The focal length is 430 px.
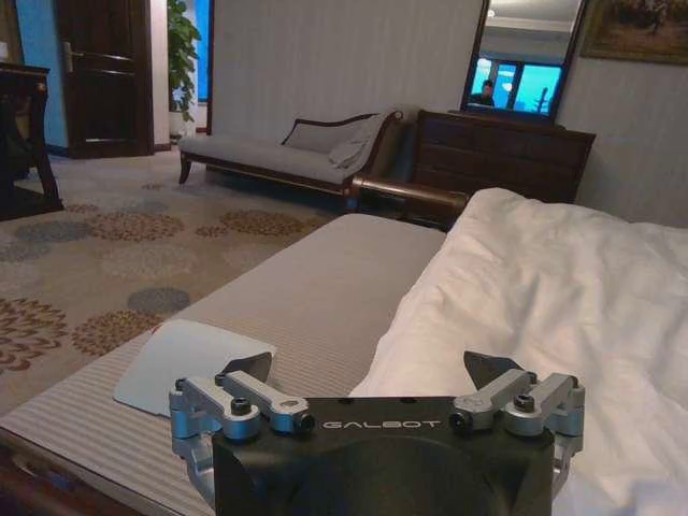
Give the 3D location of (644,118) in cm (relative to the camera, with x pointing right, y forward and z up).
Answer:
(204.0, 288.3, 99.3)

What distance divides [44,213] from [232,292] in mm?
2079

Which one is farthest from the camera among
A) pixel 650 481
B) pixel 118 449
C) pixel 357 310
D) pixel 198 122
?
pixel 198 122

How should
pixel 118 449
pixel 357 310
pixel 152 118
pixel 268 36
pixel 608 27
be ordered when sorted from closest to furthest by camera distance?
pixel 118 449, pixel 357 310, pixel 608 27, pixel 268 36, pixel 152 118

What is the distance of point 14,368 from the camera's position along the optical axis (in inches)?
47.78

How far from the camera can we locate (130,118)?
13.023 feet

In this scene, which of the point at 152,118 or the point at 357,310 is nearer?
the point at 357,310

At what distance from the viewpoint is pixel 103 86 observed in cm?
366.0

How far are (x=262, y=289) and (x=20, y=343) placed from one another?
0.920m

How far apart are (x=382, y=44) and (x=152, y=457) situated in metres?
3.427

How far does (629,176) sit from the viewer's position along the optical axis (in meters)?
3.011

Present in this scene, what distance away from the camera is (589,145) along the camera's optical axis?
2636mm

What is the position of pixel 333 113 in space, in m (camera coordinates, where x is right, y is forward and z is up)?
(-0.106, 3.566, 1.264)

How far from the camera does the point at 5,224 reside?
2.175 meters

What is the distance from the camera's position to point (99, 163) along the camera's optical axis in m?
3.638

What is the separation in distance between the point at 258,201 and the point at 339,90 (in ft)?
3.839

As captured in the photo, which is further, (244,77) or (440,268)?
(244,77)

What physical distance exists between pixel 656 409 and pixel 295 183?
2877 millimetres

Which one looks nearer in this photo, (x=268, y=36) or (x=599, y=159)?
(x=599, y=159)

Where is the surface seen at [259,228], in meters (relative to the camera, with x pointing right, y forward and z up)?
(-0.544, 2.665, 0.221)

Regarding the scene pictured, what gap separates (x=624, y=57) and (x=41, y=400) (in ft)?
11.676

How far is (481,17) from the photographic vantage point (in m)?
2.992

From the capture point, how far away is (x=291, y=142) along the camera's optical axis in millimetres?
3667
